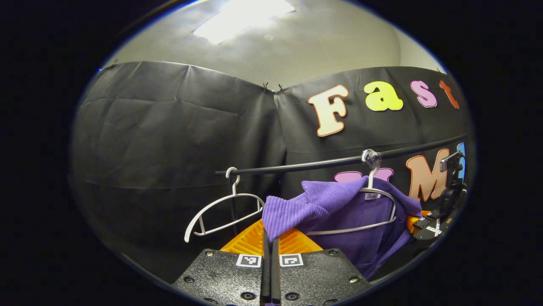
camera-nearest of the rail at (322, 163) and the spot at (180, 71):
The rail at (322, 163).
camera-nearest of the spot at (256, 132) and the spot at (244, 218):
The spot at (244, 218).
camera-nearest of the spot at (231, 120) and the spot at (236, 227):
The spot at (236, 227).
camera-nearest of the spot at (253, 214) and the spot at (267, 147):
The spot at (253, 214).
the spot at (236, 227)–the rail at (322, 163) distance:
32.4 cm.
